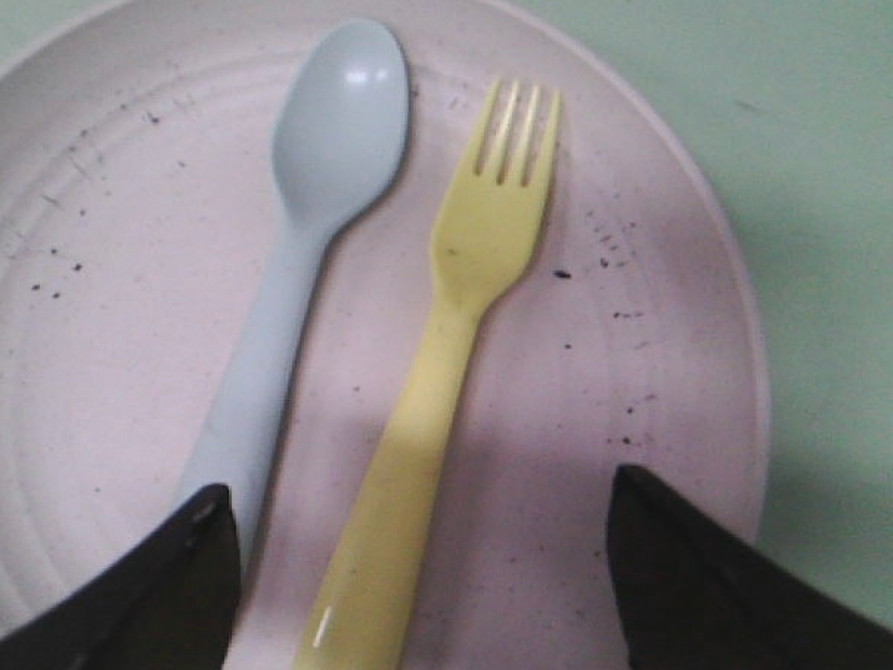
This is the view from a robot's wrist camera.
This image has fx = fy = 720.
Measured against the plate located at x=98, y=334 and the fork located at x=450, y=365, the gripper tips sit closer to the fork.
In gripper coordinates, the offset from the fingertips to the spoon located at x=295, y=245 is 34mm left, 27mm up and 81mm forward.
